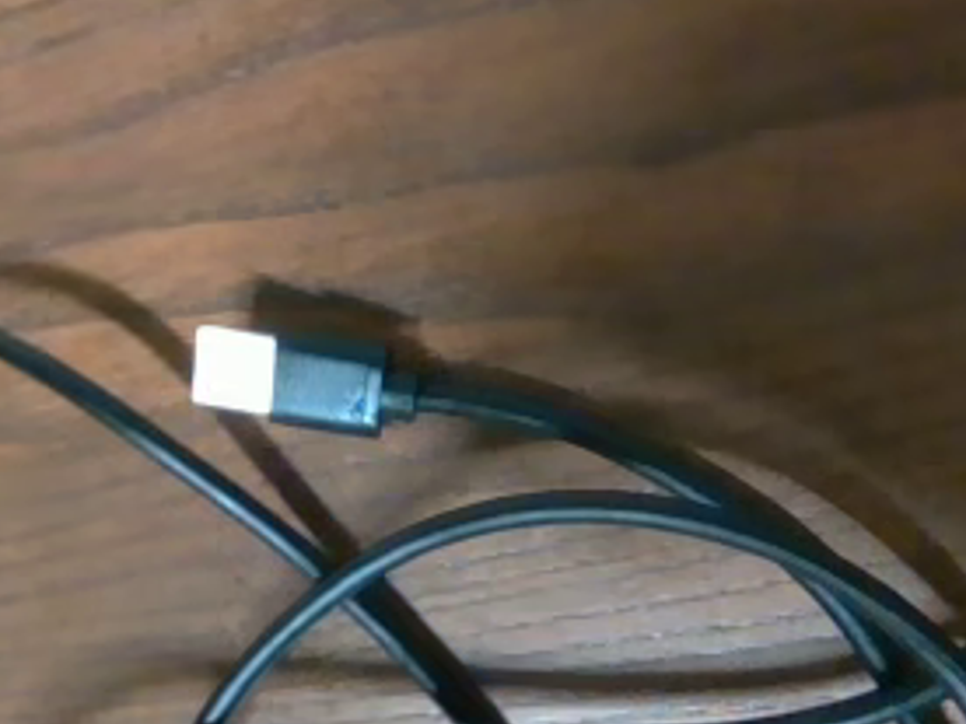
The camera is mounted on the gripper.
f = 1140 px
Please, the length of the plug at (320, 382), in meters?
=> Approximately 0.035 m
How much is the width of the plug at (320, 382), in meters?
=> Approximately 0.013 m
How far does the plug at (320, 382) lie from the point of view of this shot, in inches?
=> Approximately 6.7 in
